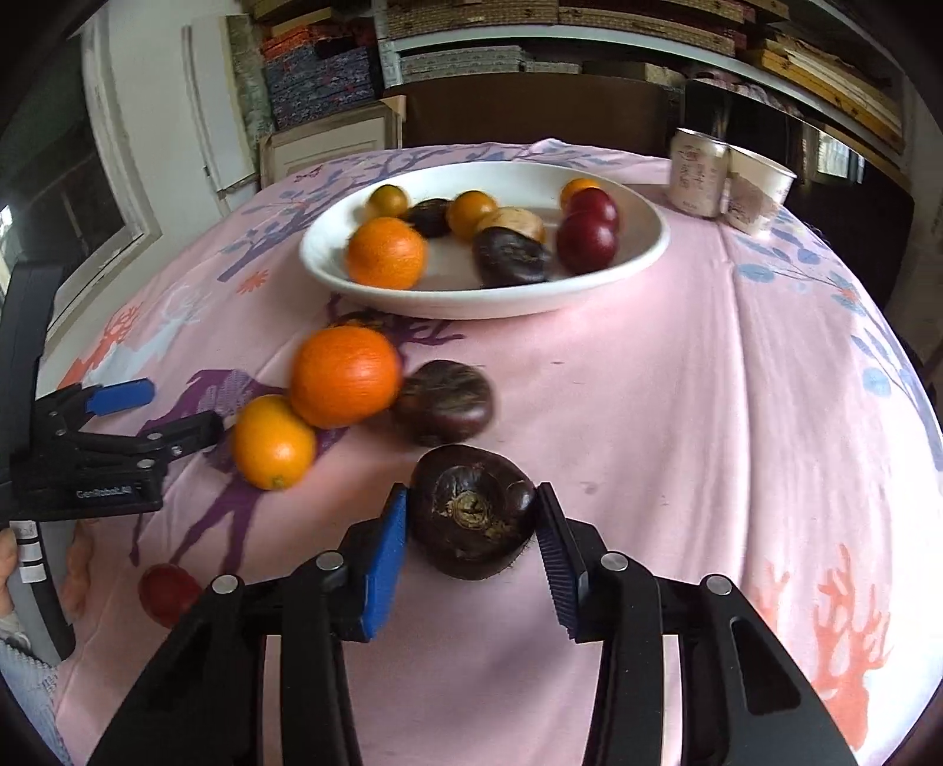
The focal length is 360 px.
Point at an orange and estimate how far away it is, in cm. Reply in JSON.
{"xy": [345, 373], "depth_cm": 12.1}
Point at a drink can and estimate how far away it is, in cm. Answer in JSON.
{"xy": [699, 158], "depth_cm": 24.0}
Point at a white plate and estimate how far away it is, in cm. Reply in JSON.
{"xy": [502, 182], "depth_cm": 30.7}
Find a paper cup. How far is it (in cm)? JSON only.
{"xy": [748, 214], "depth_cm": 24.7}
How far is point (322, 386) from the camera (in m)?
0.120
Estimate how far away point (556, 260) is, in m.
0.217
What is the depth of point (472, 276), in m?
0.211
